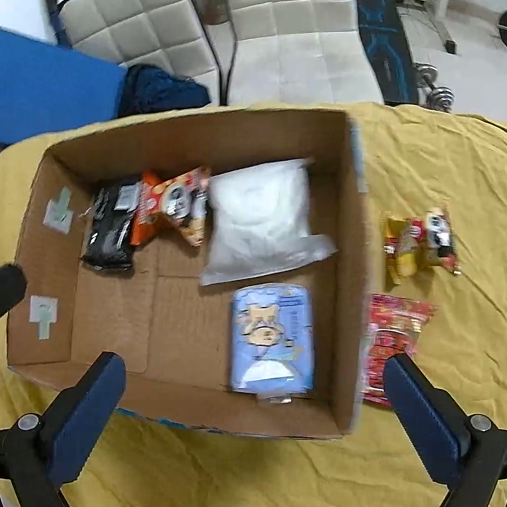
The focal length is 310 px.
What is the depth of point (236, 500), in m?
0.268
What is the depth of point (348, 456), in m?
0.261
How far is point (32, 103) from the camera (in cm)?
50.8
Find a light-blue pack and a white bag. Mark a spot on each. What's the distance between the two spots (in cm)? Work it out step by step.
Light-blue pack: pixel (269, 340), depth ≈ 26.4 cm
White bag: pixel (261, 220), depth ≈ 26.2 cm
Difference in the image plane ≈ 10.3 cm
Depth difference = 26.4 − 26.2 = 0.2 cm
Straight-line distance = √(difference in the image plane² + depth difference²) = √(10.3² + 0.2²) = 10.3 cm
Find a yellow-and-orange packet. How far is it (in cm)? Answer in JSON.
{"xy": [420, 243], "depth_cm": 26.2}
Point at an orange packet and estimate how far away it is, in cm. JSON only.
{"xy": [172, 204], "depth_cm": 29.6}
